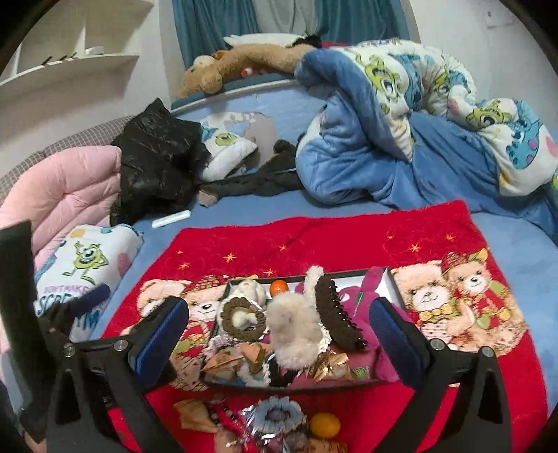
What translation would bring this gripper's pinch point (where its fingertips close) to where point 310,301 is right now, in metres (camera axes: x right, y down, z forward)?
(0.046, 0.061, 0.181)

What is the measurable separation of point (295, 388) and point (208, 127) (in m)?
1.259

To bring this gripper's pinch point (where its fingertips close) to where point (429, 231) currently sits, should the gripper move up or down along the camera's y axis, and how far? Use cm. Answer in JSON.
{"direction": "up", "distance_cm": 4.8}

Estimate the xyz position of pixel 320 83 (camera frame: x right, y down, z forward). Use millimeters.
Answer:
(144, -522, 588)

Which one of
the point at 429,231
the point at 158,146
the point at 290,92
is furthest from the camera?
the point at 290,92

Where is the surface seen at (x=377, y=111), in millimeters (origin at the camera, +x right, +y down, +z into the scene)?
(281, -355, 487)

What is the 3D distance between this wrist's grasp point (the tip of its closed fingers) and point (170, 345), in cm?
7.1

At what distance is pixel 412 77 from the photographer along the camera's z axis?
48.8 cm

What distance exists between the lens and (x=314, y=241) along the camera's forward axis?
0.523 metres

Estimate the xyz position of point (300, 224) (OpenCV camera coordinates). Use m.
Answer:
(0.058, -0.033, 0.570)

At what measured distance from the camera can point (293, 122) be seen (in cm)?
99.3

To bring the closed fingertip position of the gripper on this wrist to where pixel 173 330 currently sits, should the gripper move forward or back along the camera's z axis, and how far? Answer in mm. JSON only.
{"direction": "back", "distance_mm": 40}

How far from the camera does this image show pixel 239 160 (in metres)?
1.030

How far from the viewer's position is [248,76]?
0.887m

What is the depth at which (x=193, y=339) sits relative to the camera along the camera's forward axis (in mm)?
335

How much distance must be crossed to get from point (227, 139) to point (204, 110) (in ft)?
0.892

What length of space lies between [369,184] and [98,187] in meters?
1.088

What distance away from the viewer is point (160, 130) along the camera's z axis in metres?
0.844

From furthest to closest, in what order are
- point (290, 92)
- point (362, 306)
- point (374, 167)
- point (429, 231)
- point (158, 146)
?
1. point (290, 92)
2. point (158, 146)
3. point (374, 167)
4. point (429, 231)
5. point (362, 306)

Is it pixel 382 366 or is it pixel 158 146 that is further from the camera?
pixel 158 146

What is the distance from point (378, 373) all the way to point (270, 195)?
73.6 centimetres

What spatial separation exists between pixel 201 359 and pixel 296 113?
3.559 ft

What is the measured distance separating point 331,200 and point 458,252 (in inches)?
16.08

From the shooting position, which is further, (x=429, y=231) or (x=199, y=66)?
(x=199, y=66)

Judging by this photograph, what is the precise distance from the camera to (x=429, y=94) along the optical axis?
61.0 cm

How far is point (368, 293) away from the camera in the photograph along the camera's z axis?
29.6 centimetres

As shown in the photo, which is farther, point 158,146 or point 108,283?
point 158,146
